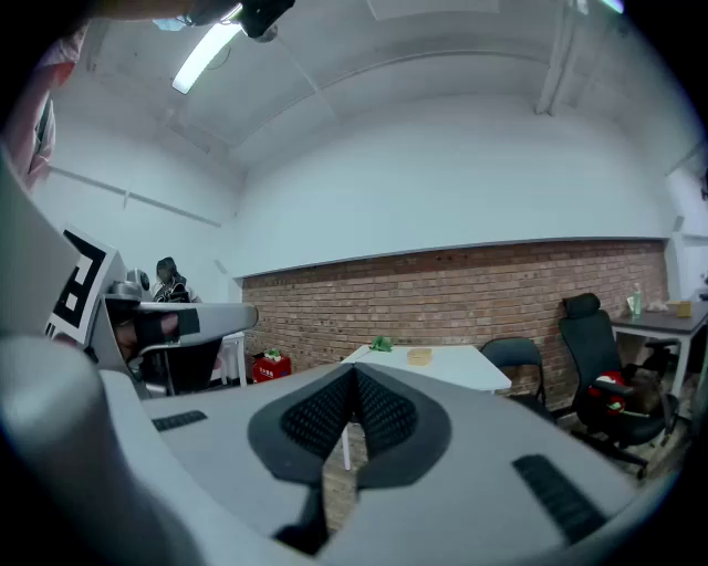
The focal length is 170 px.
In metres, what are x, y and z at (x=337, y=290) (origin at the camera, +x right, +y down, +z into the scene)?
(-0.136, 0.082, 1.397)

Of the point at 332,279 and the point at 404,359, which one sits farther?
the point at 332,279

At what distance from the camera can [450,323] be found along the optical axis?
3.383 ft

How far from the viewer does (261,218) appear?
1.722 metres

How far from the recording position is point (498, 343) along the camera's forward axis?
0.846m

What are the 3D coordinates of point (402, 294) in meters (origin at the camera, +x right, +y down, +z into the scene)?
(0.352, 0.103, 1.188)

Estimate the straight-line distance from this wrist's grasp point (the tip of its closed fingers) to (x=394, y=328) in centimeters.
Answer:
115.6

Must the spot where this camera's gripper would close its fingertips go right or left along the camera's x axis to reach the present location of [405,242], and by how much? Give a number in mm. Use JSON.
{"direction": "right", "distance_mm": 352}

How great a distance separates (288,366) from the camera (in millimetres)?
1482

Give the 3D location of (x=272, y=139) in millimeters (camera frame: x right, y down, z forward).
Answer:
(-1045, -1813, 1635)

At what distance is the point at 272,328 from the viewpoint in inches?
65.40

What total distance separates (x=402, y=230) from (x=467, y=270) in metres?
0.535

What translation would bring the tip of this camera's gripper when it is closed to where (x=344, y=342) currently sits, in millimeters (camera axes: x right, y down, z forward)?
(-71, 455, 1214)

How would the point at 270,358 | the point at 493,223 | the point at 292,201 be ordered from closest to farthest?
the point at 493,223
the point at 270,358
the point at 292,201

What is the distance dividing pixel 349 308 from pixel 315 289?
373 millimetres

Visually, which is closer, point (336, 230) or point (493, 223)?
point (493, 223)

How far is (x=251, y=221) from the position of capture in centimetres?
180.1

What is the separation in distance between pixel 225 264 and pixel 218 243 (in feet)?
0.943

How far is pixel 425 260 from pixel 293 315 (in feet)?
4.193

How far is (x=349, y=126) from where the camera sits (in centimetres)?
138.2

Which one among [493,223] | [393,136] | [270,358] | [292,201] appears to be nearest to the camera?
[493,223]

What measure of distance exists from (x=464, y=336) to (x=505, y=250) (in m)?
0.671

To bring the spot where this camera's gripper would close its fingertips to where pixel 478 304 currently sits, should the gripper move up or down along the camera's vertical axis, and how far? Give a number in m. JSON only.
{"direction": "down", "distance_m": 0.110}

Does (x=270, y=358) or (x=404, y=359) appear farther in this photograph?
(x=270, y=358)

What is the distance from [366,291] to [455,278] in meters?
0.658

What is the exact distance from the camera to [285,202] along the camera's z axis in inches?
62.12

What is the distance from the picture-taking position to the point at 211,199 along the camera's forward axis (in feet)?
5.496
